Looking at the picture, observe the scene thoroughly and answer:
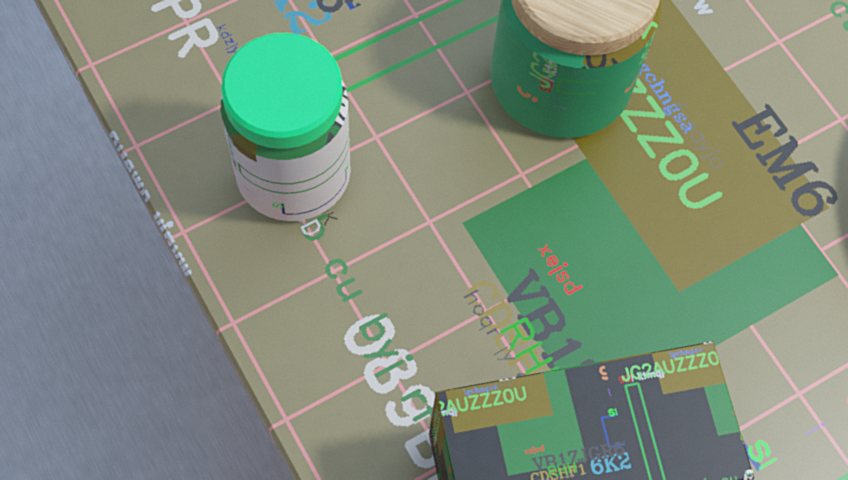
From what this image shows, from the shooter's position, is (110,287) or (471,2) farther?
(110,287)

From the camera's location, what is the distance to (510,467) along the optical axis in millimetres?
540

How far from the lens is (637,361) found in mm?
561

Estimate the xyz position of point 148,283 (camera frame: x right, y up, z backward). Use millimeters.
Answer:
(-291, -46, -1333)

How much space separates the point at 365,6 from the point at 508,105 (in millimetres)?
106

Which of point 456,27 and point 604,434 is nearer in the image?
point 604,434

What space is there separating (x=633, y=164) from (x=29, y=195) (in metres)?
0.87

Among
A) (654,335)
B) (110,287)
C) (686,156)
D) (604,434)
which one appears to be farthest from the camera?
(110,287)

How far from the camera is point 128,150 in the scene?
67.7 cm

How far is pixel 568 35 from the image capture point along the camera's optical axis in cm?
60.0

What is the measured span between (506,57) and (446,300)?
129 mm

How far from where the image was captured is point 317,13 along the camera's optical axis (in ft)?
2.35

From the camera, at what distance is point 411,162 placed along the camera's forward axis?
26.78 inches

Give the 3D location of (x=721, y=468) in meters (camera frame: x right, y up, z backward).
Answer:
(0.128, -0.098, -0.544)

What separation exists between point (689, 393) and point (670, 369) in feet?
0.04

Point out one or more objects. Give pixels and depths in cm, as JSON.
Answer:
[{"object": "jar", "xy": [286, 125], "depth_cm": 57.8}]

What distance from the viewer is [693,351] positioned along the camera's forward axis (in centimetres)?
56.4

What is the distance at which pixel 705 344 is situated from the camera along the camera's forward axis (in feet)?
1.85
